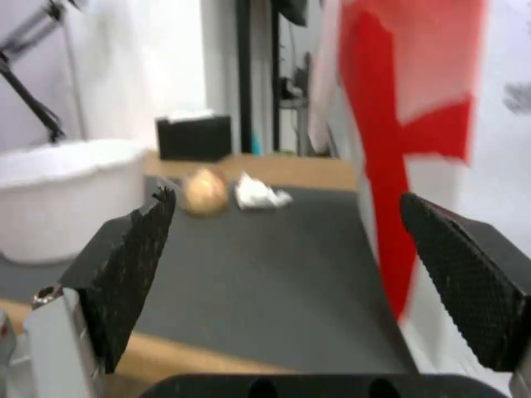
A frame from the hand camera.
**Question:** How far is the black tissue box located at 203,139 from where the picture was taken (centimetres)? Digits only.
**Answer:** 77.9

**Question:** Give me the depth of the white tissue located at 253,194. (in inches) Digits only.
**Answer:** 18.7

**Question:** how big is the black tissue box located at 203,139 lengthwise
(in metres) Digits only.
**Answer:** 0.221

